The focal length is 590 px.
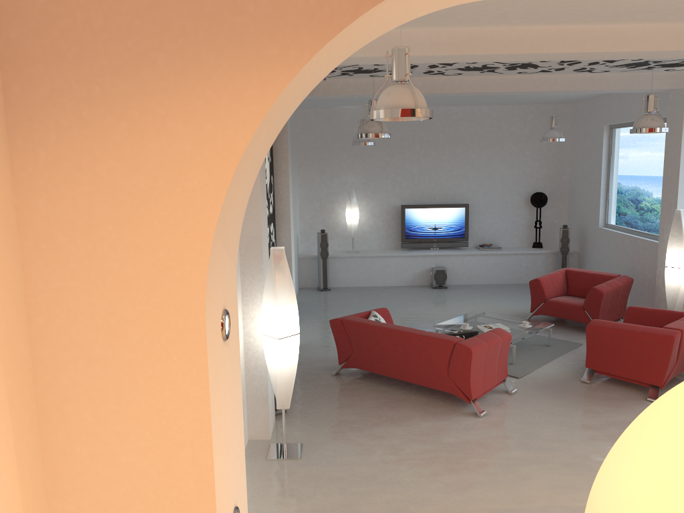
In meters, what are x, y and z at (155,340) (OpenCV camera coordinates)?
(-0.52, 0.24, 1.67)

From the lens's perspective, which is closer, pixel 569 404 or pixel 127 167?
pixel 127 167

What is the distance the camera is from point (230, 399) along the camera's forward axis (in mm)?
1989

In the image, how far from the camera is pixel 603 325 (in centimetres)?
639

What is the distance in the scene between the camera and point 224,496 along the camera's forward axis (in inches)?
73.4

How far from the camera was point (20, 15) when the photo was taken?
1531 millimetres

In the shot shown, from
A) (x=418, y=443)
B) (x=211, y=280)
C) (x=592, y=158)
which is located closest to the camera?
(x=211, y=280)

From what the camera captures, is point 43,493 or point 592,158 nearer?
point 43,493

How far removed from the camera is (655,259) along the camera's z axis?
28.7 feet

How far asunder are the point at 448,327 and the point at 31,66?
6.72m

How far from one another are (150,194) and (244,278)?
139 inches

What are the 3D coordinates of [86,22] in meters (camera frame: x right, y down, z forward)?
(-0.66, -0.61, 1.53)

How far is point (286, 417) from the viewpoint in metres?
5.79

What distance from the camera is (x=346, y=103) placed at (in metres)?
10.7

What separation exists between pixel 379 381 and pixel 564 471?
7.97 ft

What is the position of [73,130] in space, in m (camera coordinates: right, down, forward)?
(-0.71, -0.34, 1.58)

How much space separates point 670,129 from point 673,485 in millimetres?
7320

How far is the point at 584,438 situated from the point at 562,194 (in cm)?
776

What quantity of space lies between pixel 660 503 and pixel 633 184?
8803 mm

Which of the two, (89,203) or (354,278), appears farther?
(354,278)

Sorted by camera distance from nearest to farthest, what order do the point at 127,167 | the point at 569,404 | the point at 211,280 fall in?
the point at 127,167 → the point at 211,280 → the point at 569,404

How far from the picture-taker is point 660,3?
13.4 feet

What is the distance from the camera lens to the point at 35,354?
1.68 metres
